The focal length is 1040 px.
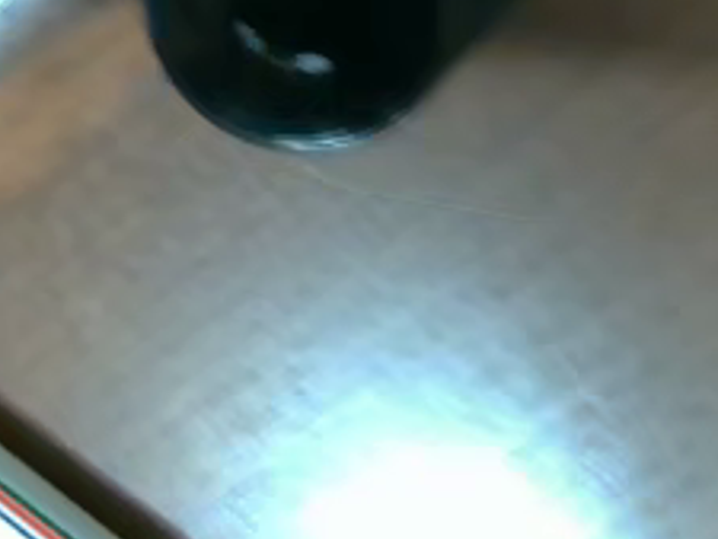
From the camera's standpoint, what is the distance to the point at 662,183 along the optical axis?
0.538 ft

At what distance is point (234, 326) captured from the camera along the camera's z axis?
0.172 m

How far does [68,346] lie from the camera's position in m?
0.174

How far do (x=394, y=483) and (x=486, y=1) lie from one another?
82mm

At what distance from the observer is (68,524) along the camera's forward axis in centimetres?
17.2

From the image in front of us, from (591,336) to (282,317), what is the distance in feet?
0.164

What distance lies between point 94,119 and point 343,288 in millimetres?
48

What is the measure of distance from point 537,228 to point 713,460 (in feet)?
0.160

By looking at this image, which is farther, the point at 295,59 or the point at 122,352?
the point at 122,352

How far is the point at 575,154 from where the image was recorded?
0.163 metres

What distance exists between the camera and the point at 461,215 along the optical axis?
0.166m

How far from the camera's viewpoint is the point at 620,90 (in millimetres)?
160

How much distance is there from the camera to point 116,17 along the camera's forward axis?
0.159 m

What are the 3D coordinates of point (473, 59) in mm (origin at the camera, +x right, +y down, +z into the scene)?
(18, -33, 159)

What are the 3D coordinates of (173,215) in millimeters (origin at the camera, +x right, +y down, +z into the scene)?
(-30, -9, 167)

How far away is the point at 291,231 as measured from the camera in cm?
16.7

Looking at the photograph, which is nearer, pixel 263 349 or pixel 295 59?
pixel 295 59

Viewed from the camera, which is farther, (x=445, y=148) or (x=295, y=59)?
(x=445, y=148)

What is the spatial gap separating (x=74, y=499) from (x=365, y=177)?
75 mm

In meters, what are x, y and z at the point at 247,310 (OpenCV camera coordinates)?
(-0.018, 0.007, 0.171)

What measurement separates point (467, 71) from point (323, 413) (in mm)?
61
